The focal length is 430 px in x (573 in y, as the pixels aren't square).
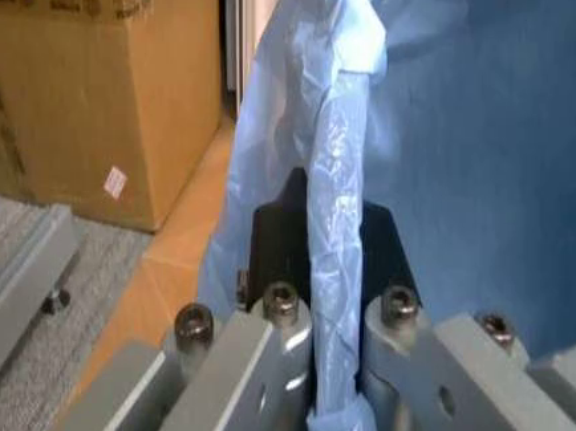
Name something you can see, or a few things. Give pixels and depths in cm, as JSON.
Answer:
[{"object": "blue bag", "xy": [495, 138], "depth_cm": 19.9}]

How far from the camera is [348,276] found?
9.4 cm

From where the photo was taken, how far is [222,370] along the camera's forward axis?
7.6cm

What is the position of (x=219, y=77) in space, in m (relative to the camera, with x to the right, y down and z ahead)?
(-0.154, -0.234, 0.946)

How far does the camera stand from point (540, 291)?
0.736ft

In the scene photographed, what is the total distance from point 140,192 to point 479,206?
62.3 cm

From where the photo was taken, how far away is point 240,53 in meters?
0.92

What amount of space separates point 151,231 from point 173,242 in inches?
1.63

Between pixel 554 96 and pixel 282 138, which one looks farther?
pixel 554 96

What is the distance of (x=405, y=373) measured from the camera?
0.09 meters

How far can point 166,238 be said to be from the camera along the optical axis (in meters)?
0.77

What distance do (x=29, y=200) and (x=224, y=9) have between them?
19.30 inches

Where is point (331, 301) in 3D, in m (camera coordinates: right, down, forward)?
(0.009, 0.014, 0.093)

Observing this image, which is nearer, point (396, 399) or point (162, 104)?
point (396, 399)

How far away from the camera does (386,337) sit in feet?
0.30

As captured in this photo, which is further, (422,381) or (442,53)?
(442,53)

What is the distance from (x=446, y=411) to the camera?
3.10 inches

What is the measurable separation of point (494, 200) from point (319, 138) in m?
0.15
